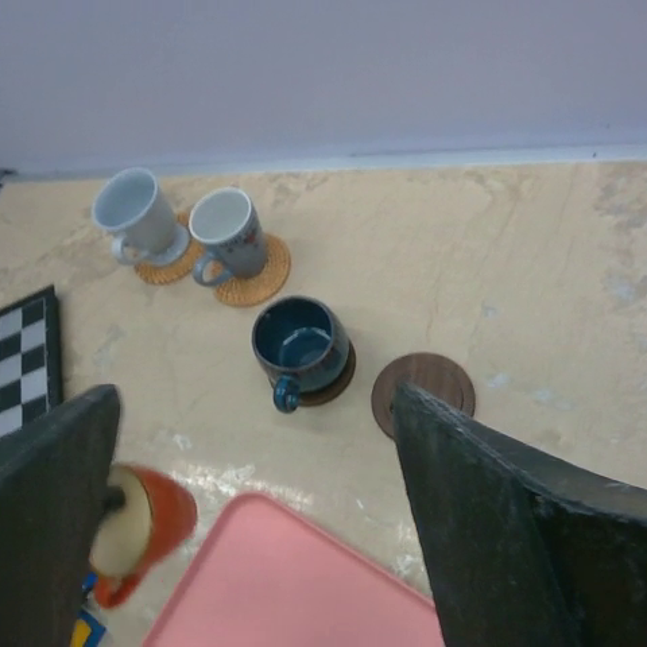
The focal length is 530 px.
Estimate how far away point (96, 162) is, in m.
0.825
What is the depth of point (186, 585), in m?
0.475
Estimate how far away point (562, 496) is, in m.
0.071
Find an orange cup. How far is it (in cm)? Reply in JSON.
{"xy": [139, 535], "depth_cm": 28.8}
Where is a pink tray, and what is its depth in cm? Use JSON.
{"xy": [268, 580], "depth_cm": 45.4}
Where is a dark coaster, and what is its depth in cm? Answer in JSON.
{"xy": [430, 371], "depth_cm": 48.4}
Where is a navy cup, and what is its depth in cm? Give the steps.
Pixel: (301, 343)
Opposite edges: (283, 298), (318, 390)
Span in the image = sqrt((318 - 283)^2 + (390 - 298)^2) = 98 px
True span ≈ 9.1 cm
Depth = focal length * true span / span in the image = 530 * 9.1 / 98 = 49.2 cm
